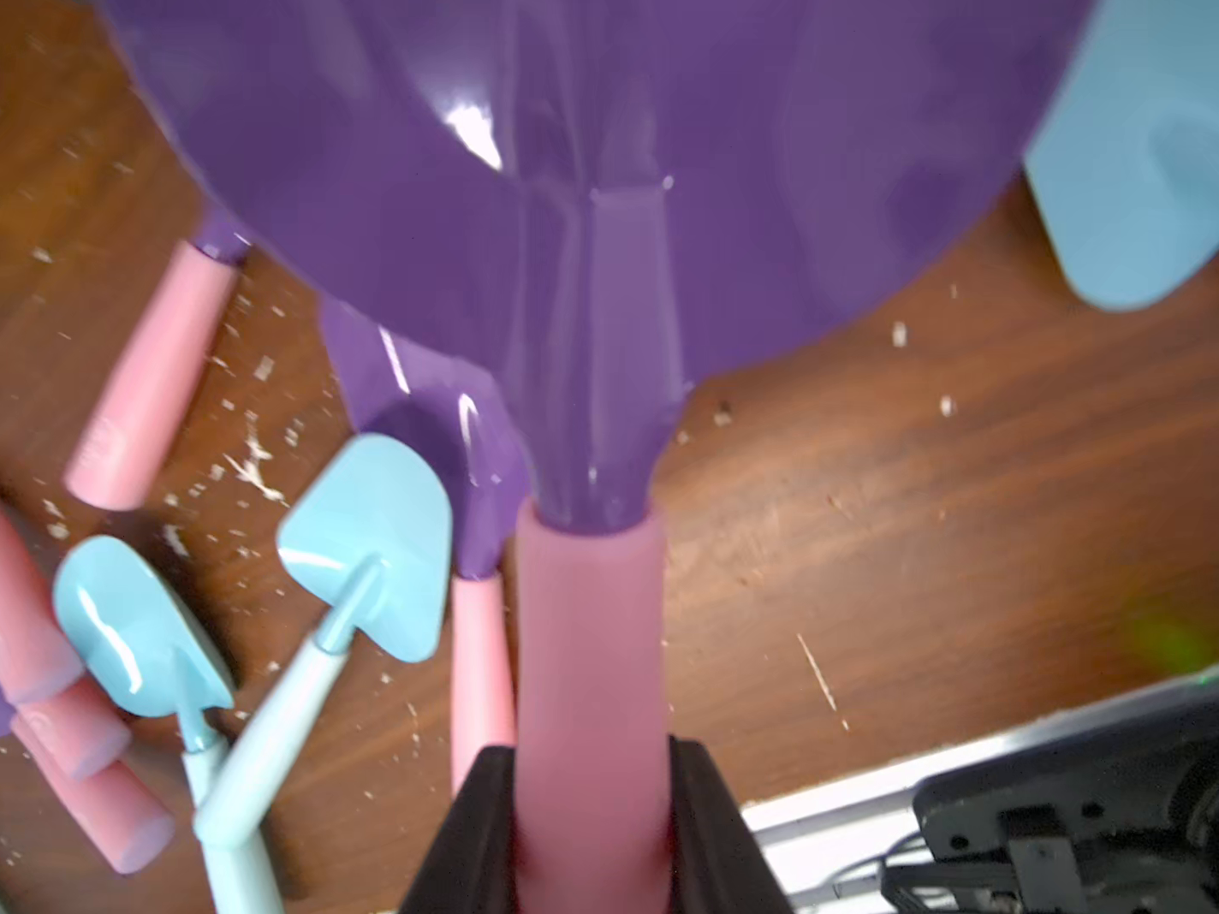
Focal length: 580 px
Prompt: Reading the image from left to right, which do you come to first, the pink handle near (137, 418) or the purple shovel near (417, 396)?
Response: the pink handle

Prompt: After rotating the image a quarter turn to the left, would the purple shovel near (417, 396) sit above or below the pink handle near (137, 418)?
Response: above

